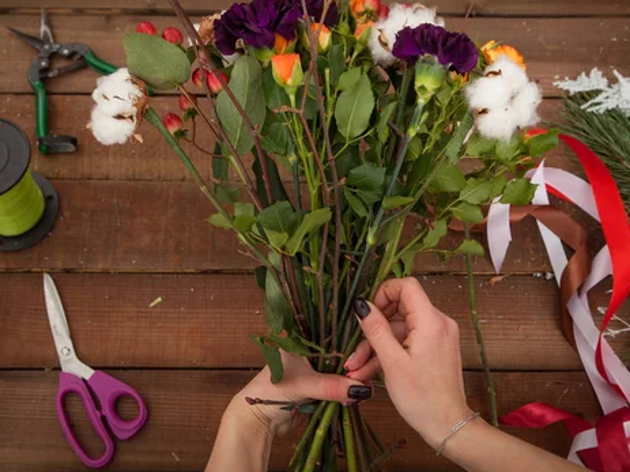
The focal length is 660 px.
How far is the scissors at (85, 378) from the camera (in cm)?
70.8
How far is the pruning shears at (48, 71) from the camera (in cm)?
80.5
